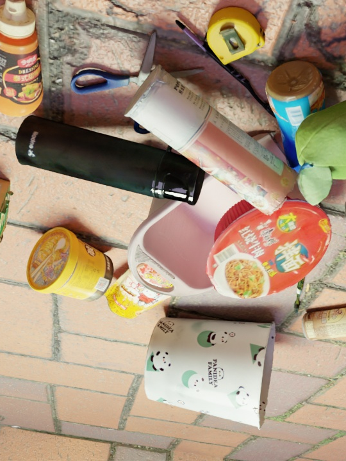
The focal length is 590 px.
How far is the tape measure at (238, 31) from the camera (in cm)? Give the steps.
Edges: (208, 46), (257, 19)
True span parallel to the image plane ~ 6.0 cm
Apparent span = sqrt((257 - 208)**2 + (46 - 19)**2) = 56 px
Distance from the camera = focal length * true span / apparent span = 590 * 6.0 / 56 = 63.2 cm
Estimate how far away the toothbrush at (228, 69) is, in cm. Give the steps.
Edges: (175, 20), (274, 114)
True span parallel to the image plane ~ 16.0 cm
Apparent span = sqrt((274 - 175)**2 + (114 - 20)**2) = 137 px
Distance from the camera = focal length * true span / apparent span = 590 * 16.0 / 137 = 68.9 cm
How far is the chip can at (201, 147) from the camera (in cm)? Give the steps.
Edges: (138, 87), (287, 194)
True span parallel to the image plane ~ 22.1 cm
Apparent span = sqrt((287 - 138)**2 + (194 - 87)**2) = 183 px
Distance from the camera = focal length * true span / apparent span = 590 * 22.1 / 183 = 71.3 cm
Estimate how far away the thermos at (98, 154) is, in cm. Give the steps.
Edges: (15, 138), (202, 185)
True span parallel to the image plane ~ 25.4 cm
Apparent span = sqrt((202 - 15)**2 + (185 - 138)**2) = 193 px
Distance from the camera = focal length * true span / apparent span = 590 * 25.4 / 193 = 77.6 cm
